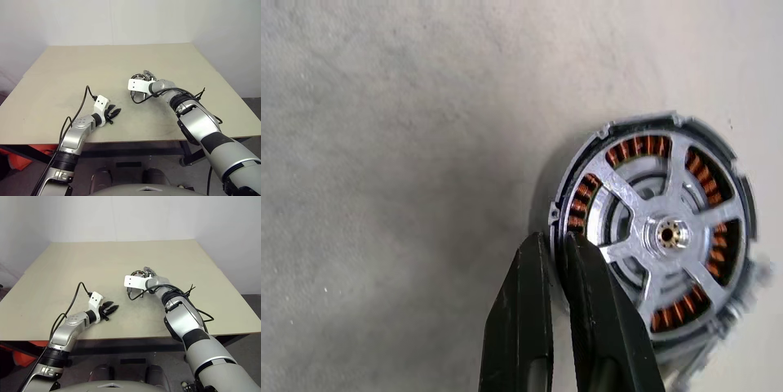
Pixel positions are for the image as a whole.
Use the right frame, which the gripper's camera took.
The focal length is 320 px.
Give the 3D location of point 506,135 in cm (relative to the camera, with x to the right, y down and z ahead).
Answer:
(-0.4, -2.2, 11.5)

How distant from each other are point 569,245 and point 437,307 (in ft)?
0.145

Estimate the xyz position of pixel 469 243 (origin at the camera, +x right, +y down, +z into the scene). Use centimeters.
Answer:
(-1.5, 1.5, 10.5)

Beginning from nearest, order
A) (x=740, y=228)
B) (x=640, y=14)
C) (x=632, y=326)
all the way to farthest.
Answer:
(x=632, y=326) → (x=740, y=228) → (x=640, y=14)

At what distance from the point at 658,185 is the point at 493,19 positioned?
0.273 ft

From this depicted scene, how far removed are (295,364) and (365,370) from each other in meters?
0.017

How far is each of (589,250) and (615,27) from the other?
11.8 cm

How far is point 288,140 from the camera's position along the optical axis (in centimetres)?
8.0

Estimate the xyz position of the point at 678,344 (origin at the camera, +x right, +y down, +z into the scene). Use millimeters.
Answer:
(55, 51, 109)

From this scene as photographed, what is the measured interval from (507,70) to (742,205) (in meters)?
0.100

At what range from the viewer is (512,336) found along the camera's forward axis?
62mm

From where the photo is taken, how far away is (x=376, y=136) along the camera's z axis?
3.60 inches

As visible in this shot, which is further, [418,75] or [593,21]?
[593,21]

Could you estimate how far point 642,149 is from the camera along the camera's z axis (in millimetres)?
111

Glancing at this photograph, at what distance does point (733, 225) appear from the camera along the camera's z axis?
11.7cm

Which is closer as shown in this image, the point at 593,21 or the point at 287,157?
the point at 287,157

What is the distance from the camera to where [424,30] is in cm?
10.1

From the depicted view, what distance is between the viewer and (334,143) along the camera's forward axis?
8.5 cm

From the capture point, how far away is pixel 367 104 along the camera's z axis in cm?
9.0

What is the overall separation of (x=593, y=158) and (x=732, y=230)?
0.062 metres

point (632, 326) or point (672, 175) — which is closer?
point (632, 326)

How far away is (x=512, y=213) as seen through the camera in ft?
0.375

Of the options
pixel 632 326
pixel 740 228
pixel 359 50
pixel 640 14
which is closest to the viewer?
pixel 632 326
